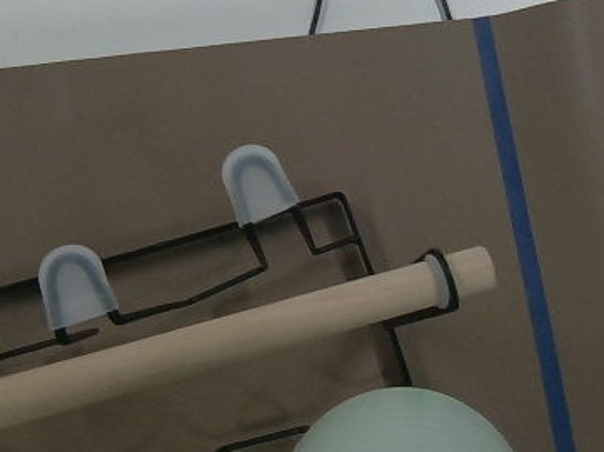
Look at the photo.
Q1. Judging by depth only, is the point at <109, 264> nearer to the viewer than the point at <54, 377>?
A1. no

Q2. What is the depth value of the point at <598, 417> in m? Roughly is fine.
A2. 0.40m

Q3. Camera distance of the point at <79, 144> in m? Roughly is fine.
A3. 0.41m

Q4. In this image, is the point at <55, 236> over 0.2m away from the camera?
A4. yes

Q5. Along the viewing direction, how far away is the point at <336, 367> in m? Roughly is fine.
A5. 0.39m

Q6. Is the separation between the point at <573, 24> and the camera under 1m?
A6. yes

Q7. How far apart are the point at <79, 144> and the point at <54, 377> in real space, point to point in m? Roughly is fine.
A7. 0.21m

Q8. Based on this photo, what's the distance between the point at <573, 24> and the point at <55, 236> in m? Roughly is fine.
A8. 0.30m

